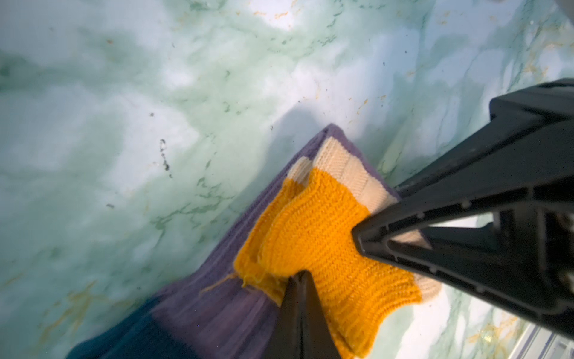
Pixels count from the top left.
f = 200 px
Looking at this photo, what's the depth of the spot at <410, 35>? A rough figure will do.
Around 5 in

Looking at this photo, what's the depth of the spot at <157, 170>? A rough figure will do.
Around 3 in

Looking at this photo, what's the depth of the spot at <173, 278>? A rough figure will do.
Around 3 in

Looking at this photo, what's the depth of the spot at <430, 158>? A rough figure will do.
Around 5 in

Looking at this photo, what's the depth of the spot at <466, 295>? A rough figure will do.
Around 6 in

Looking at this photo, what's the depth of the spot at <59, 287>? A rough figure will do.
Around 3 in

i need the depth for the spot at <366, 333>
A rough figure will do.
Around 3 in

